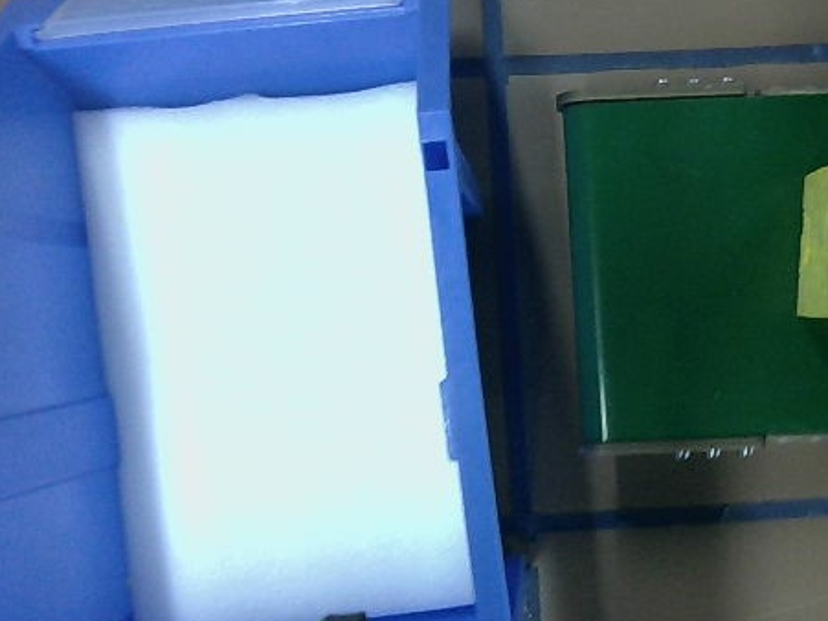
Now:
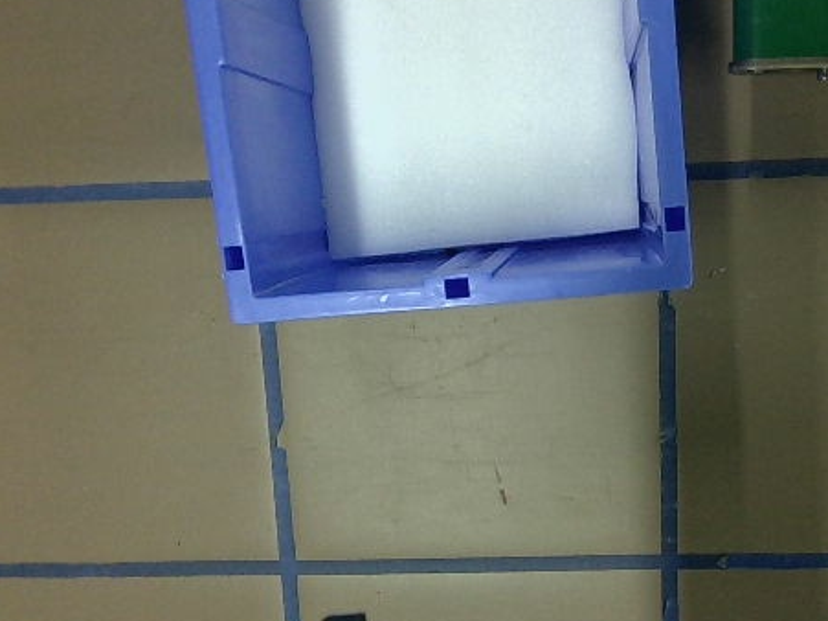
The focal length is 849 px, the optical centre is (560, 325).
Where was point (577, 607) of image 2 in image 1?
out of view
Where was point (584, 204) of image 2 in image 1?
[429, 579]
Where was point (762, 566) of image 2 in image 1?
out of view
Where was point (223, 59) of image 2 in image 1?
out of view
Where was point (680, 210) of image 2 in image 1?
out of view
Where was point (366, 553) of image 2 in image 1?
out of view
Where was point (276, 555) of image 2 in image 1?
out of view
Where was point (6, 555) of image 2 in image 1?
out of view
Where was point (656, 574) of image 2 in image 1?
out of view
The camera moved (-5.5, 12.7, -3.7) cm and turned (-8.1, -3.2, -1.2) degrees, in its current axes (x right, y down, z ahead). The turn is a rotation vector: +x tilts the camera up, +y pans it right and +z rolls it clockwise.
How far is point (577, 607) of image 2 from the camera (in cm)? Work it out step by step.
Match in image 1: out of view, so can't triangulate
Depth: about 54.1 cm
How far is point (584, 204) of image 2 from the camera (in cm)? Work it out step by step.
Match in image 1: (429, 579)
Lens distortion: small
Without the rotation = (429, 579) rotated by (8.1, 3.2, 1.2) degrees = (477, 449)
Shift in y = 449 - 204 = 245 px
Pixels from centre = 449 - 325 = 124 px
Depth = (focal length * move down - pixels from centre * move ahead) / shift = (849 * 12.7 - 124 * (-3.7)) / 245 = (10782.3 - (-458.8)) / 245 = 11241.1 / 245 = 45.9 cm
